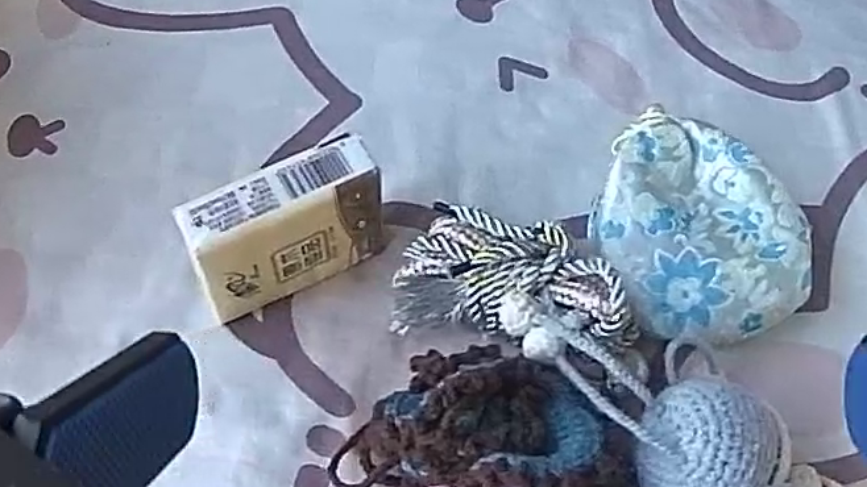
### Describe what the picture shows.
A small tan box, a bundle of striped cord, a blue floral pouch and some crocheted items lie on a pale cloth with a cartoon print, with dark gripper parts at the edges.

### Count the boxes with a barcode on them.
One

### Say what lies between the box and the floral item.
A bundle of black-and-white striped cord lies between them.

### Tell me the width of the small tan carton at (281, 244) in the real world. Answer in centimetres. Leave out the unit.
7.6

